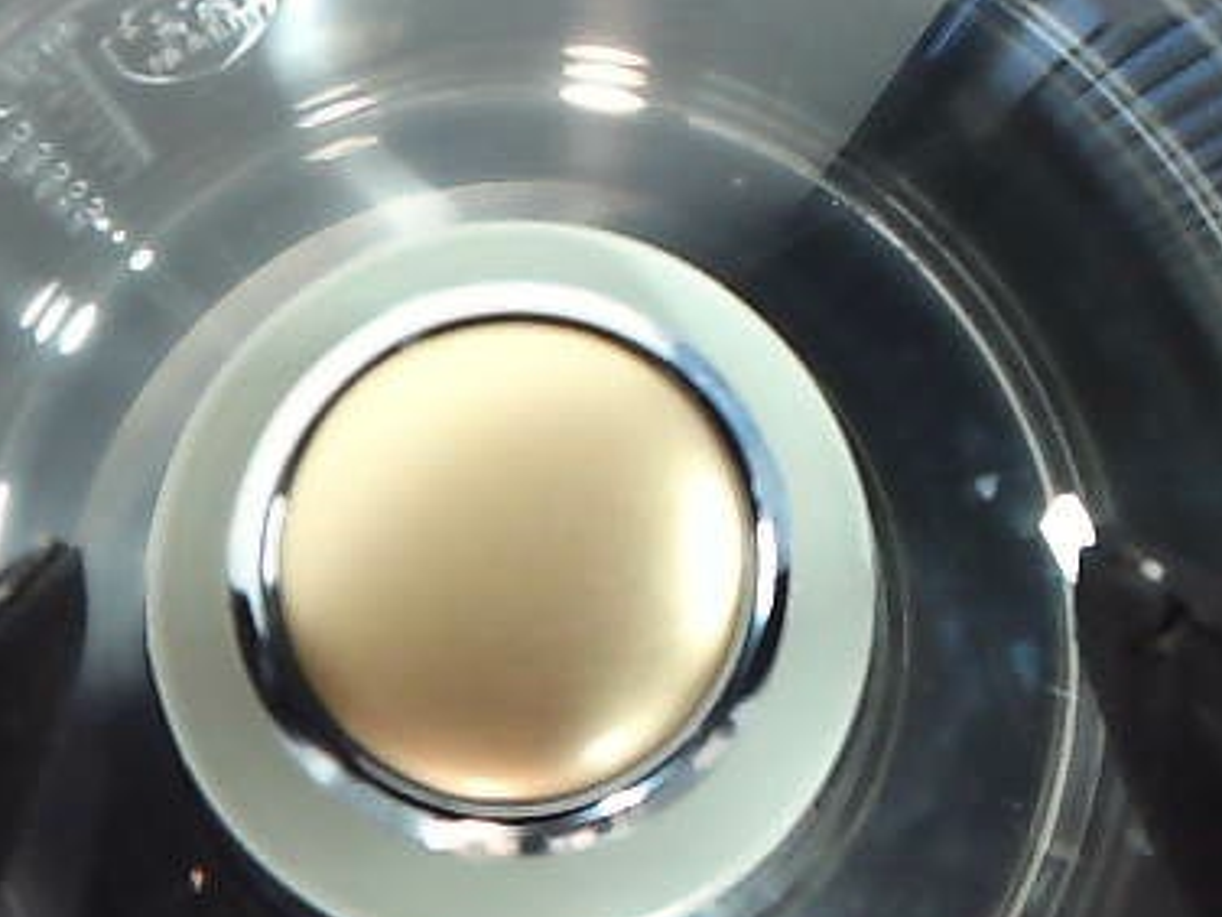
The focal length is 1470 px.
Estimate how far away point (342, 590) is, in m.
0.124
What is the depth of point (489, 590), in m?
0.124
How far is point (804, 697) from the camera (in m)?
0.135
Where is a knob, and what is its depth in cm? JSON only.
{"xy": [511, 557], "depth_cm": 12.4}
